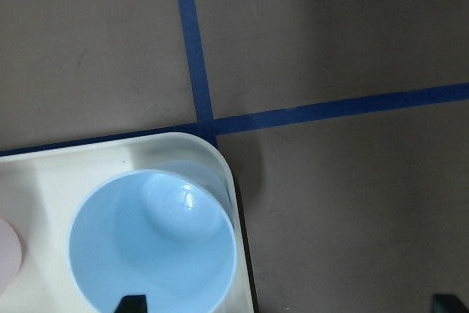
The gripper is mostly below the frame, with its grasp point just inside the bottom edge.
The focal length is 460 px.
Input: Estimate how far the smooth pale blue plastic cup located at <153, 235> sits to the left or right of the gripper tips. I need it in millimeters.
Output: left: 76
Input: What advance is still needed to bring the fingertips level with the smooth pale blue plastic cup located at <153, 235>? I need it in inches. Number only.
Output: 4.7
